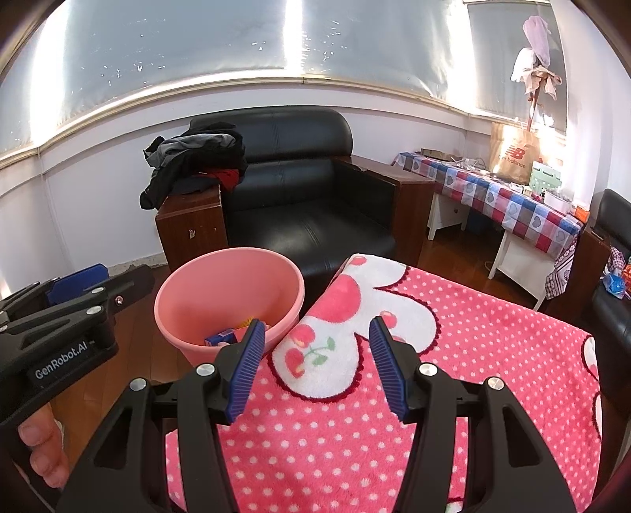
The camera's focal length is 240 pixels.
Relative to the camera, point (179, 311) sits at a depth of 13.6 inches.
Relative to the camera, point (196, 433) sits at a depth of 1.8 inches.
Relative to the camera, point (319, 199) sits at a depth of 43.9 inches.
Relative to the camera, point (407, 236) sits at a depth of 33.6 inches.
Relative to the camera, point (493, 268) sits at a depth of 44.2 inches.
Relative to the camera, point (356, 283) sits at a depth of 14.4 inches.
